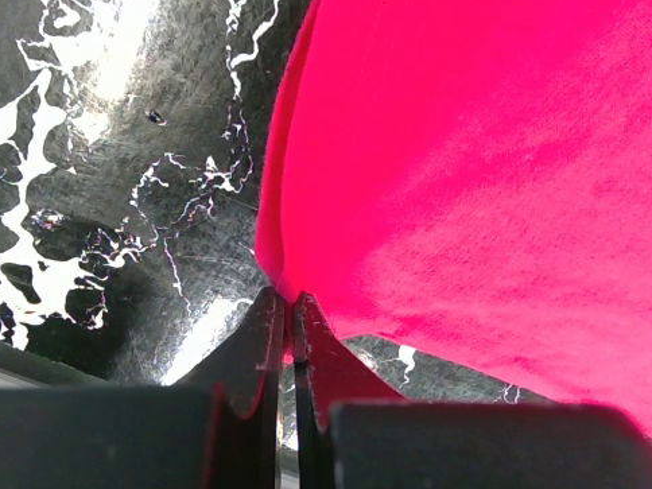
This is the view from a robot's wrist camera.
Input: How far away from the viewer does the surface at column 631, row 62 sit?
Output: 0.135m
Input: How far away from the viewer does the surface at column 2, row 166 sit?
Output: 0.145m
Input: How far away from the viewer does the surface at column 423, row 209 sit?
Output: 0.156m
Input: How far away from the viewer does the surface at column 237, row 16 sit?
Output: 0.126m
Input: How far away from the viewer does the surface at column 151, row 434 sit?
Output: 0.040m
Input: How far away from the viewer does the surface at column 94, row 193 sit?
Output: 0.151m
